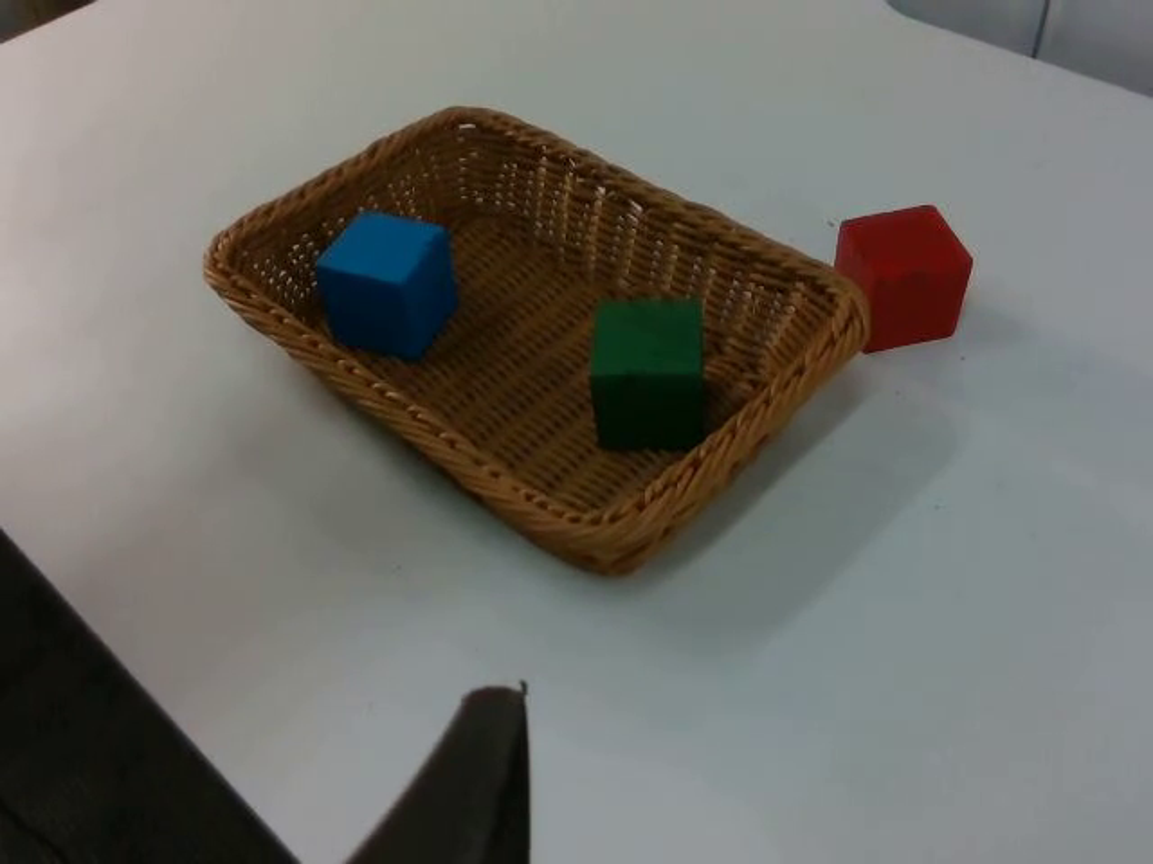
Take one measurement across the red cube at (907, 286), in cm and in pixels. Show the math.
Real size ≈ 6.6 cm
Opposite edges: (893, 211), (918, 340)
Size in the image = √((918 − 893)² + (340 − 211)²) = 131 px
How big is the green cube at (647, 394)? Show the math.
Real size ≈ 6.8 cm
Opposite edges: (647, 299), (647, 449)
Size in the image = 449 − 299 = 150 px
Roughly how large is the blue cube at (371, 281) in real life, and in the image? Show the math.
Real size ≈ 7.5 cm
Opposite edges: (318, 269), (457, 300)
Size in the image = √((457 − 318)² + (300 − 269)²) = 142 px
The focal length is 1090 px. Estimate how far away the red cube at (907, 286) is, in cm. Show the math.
Depth = focal length × real size ÷ size in the image = 1090 × 6.6 ÷ 131 = 54.9 cm
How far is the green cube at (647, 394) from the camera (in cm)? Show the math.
Depth = focal length × real size ÷ size in the image = 1090 × 6.8 ÷ 150 = 49.4 cm
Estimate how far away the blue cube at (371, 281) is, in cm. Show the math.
Depth = focal length × real size ÷ size in the image = 1090 × 7.5 ÷ 142 = 57.6 cm
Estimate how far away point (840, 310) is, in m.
0.483
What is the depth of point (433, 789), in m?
0.092
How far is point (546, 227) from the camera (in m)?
0.606
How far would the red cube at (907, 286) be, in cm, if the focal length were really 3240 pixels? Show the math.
Depth = focal length × real size ÷ size in the image = 3240 × 6.6 ÷ 131 = 163.2 cm
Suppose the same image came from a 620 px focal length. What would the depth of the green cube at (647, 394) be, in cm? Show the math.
Depth = focal length × real size ÷ size in the image = 620 × 6.8 ÷ 150 = 28.1 cm
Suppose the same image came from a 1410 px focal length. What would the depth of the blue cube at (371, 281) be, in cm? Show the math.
Depth = focal length × real size ÷ size in the image = 1410 × 7.5 ÷ 142 = 74.5 cm
